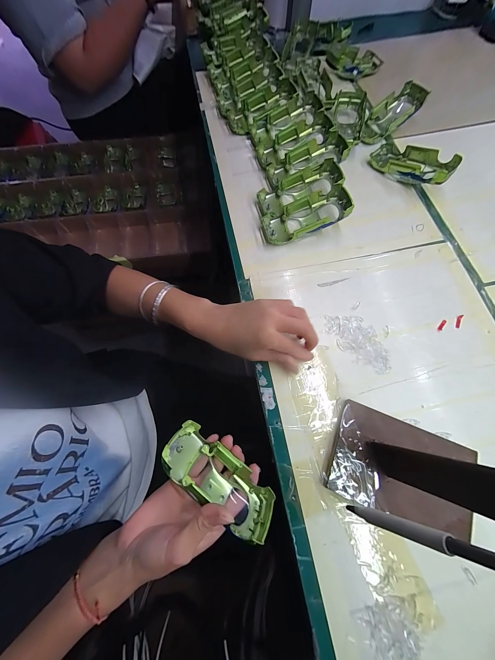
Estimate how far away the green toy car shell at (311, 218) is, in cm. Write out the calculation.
Edges: (259, 214), (353, 208)
Physical span ≈ 14.7 cm
Span in the image = √((353 - 259)² + (214 - 208)²) = 94 px
Focal length ≈ 240 px
Distance from the camera = focal length × physical span / span in the image = 240 × 14.7 / 94 = 37.5 cm
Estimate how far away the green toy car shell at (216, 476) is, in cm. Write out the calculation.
Edges: (170, 439), (269, 526)
Physical span ≈ 13.8 cm
Span in the image = √((269 - 170)² + (526 - 439)²) = 132 px
Distance from the camera = focal length × physical span / span in the image = 240 × 13.8 / 132 = 25.1 cm
